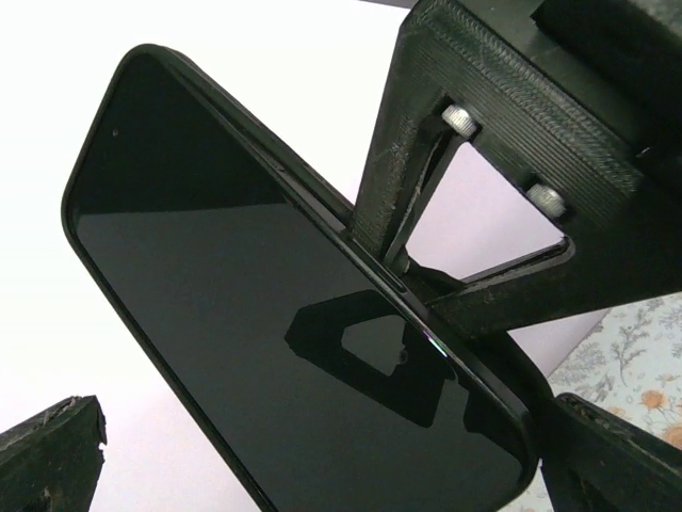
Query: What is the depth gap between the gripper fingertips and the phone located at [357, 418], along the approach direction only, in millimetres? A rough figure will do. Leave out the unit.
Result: 9
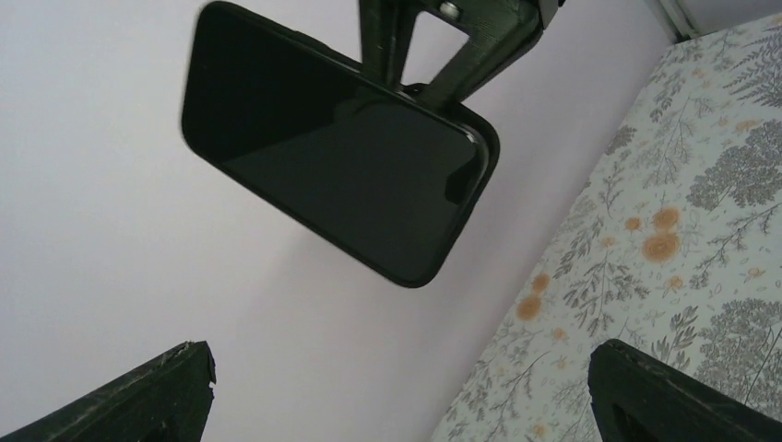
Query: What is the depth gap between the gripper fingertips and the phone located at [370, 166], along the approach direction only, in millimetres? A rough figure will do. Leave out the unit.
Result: 86
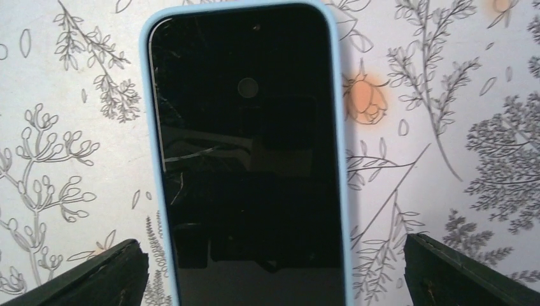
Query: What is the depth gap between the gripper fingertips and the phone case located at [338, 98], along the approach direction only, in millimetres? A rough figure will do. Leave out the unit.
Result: 34
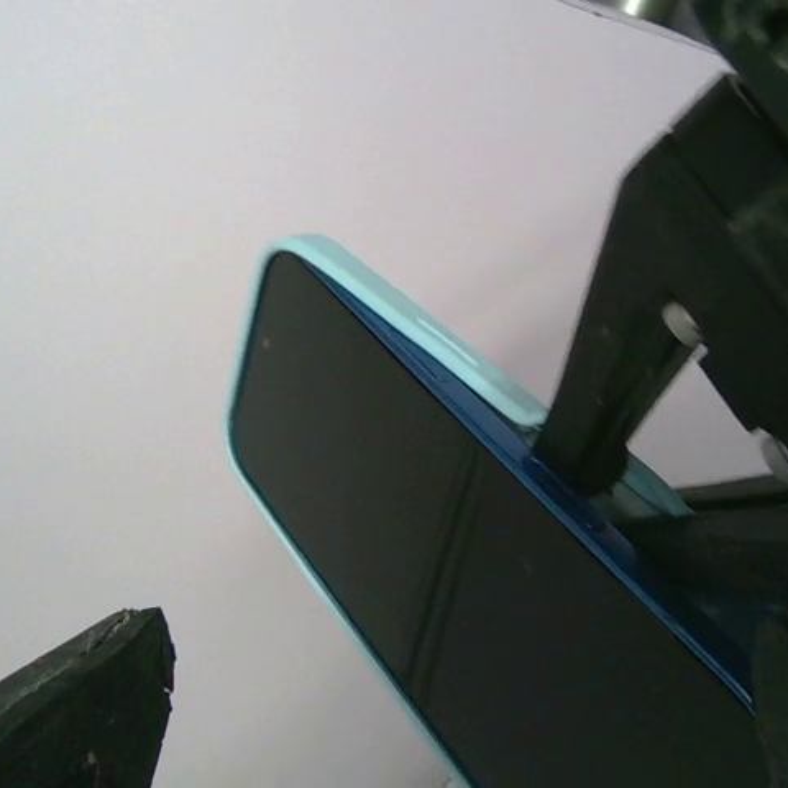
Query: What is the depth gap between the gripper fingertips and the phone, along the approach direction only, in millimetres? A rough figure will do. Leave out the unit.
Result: 18
